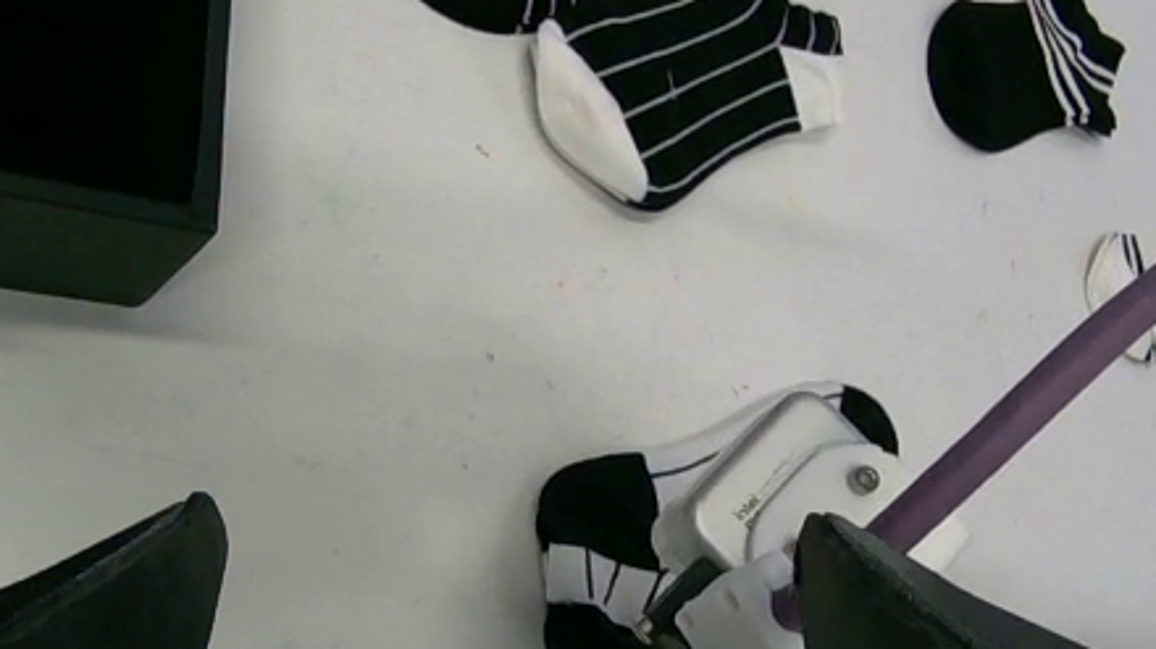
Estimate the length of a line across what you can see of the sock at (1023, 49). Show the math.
True size ≈ 7.9 cm
Edge pixels: (1017, 2), (1036, 135)
Size in the image = √((1036 − 1017)² + (135 − 2)²) = 134 px
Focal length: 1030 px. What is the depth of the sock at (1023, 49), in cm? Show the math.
Distance = focal length × true size / size in the image = 1030 × 7.9 / 134 = 60.7 cm
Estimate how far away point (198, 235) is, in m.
0.232
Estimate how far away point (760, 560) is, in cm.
18.1
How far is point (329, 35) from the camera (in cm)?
34.3
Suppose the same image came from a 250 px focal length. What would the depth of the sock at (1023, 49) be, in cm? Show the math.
Distance = focal length × true size / size in the image = 250 × 7.9 / 134 = 14.7 cm
